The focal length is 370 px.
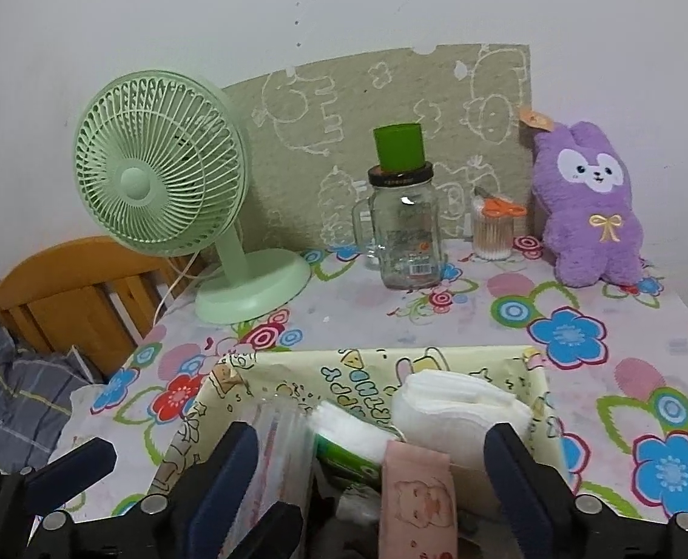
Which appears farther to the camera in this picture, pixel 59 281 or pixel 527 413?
pixel 59 281

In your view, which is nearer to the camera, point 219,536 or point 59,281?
point 219,536

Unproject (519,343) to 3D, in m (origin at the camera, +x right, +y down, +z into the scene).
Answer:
(0.165, 0.057, 0.321)

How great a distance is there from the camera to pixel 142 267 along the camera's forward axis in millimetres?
636

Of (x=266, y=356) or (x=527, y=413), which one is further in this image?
(x=266, y=356)

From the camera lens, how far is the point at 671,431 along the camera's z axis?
19.0 cm

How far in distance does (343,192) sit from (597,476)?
1.566ft

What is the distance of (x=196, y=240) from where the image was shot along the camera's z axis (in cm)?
39.8

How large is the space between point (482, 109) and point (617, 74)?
218 millimetres

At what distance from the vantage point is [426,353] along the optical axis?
19.7 cm

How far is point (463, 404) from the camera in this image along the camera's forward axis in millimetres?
166

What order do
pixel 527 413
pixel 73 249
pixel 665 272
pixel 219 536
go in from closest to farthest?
pixel 219 536 → pixel 527 413 → pixel 665 272 → pixel 73 249

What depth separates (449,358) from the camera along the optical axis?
0.194 metres

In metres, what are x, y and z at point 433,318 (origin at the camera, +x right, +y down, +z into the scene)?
(0.093, 0.040, 0.381)

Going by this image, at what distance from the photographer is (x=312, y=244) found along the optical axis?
0.600 m

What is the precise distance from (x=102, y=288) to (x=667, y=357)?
0.977 meters

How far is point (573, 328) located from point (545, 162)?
21.2cm

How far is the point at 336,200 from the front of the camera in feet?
1.819

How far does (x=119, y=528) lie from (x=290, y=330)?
1.176ft

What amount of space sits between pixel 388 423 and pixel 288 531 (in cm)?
13.6

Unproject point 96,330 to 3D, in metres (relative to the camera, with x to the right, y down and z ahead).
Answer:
(-0.616, 0.103, 0.776)

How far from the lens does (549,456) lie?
0.424 ft

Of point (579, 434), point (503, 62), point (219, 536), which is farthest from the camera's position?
point (503, 62)
